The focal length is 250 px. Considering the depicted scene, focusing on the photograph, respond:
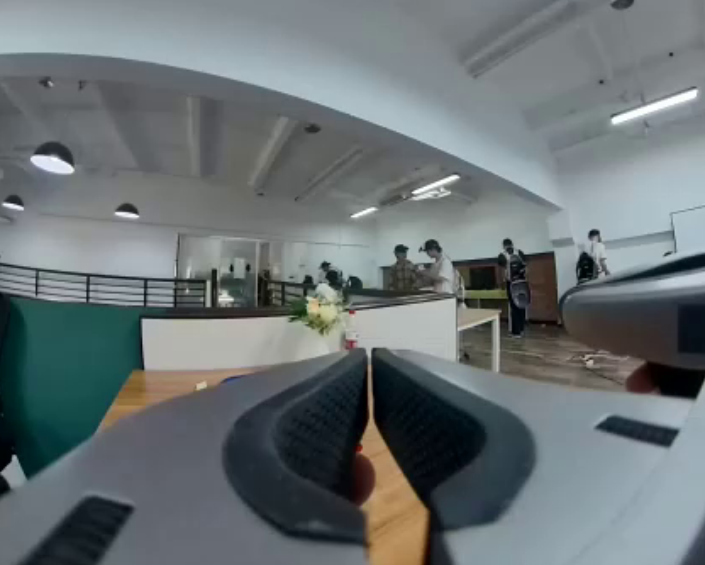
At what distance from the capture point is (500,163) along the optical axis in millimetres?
2290

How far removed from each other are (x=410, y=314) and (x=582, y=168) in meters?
4.29

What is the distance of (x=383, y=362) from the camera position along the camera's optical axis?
10.6 cm

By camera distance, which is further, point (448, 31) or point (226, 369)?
point (448, 31)

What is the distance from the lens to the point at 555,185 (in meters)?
3.21

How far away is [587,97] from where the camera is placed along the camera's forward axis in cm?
200.7

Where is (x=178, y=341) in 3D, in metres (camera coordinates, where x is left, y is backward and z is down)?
(0.668, -0.908, 0.254)

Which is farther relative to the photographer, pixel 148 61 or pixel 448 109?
pixel 448 109

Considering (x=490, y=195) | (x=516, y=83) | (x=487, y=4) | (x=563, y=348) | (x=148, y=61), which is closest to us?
(x=148, y=61)

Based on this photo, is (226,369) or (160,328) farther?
(226,369)

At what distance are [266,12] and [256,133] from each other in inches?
107.42

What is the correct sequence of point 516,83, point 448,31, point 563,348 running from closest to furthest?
point 448,31
point 516,83
point 563,348

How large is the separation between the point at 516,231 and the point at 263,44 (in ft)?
16.45

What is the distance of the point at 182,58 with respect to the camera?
0.82 metres

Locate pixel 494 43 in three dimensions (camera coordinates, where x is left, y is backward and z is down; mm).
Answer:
(-1393, -1576, -2249)

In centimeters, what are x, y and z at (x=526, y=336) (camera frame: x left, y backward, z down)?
(-288.7, -386.2, 102.5)

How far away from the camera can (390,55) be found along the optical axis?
1495 mm

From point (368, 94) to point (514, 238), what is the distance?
168.67 inches

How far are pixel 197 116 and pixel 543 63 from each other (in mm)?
4479

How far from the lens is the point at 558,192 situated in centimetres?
329.3

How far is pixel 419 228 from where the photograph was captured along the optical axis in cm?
557.3

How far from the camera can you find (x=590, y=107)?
2.17m

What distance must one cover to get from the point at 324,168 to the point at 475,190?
10.730 feet
